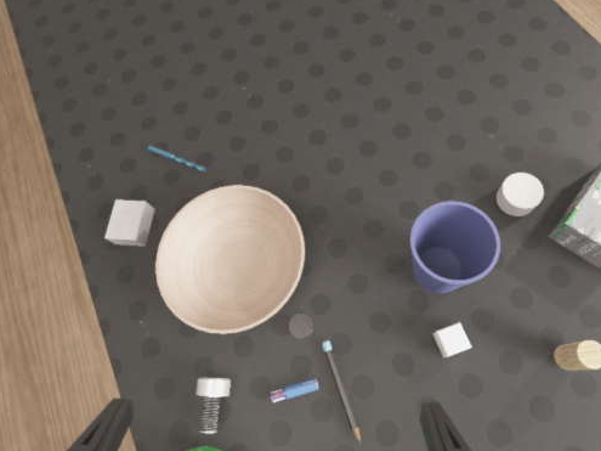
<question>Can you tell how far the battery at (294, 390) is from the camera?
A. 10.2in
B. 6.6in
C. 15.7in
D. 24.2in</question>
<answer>C. 15.7in</answer>
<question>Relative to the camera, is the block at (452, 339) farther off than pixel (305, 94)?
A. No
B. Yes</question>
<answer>A. No</answer>
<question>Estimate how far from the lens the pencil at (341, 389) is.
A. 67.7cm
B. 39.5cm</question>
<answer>B. 39.5cm</answer>
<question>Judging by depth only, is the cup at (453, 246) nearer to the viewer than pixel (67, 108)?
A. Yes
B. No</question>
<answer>A. Yes</answer>
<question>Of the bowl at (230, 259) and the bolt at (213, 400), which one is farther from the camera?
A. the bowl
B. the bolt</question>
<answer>A. the bowl</answer>
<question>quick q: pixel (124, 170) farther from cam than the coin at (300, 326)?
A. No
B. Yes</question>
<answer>B. Yes</answer>
